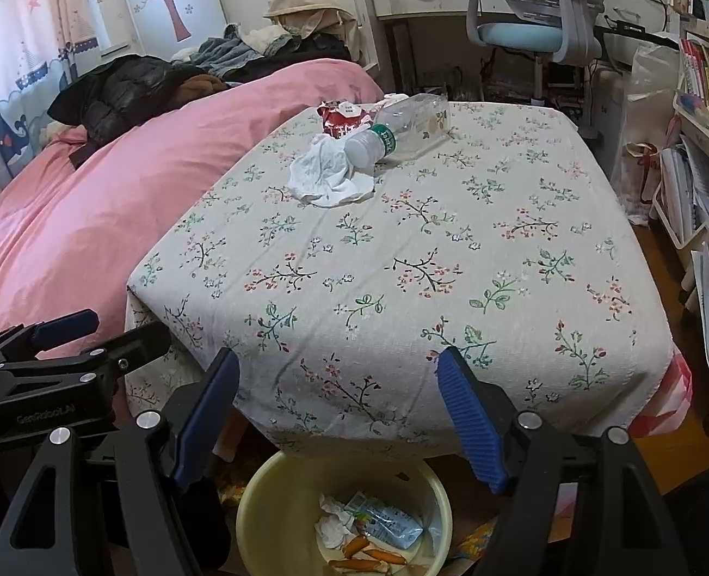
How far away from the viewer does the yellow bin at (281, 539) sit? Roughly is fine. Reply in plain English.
Depth: 35 centimetres.
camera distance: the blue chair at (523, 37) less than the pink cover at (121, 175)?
nope
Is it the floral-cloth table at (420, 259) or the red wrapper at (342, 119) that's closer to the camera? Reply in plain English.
The floral-cloth table, I think.
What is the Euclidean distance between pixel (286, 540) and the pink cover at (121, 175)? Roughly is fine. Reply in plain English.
roughly 63 centimetres
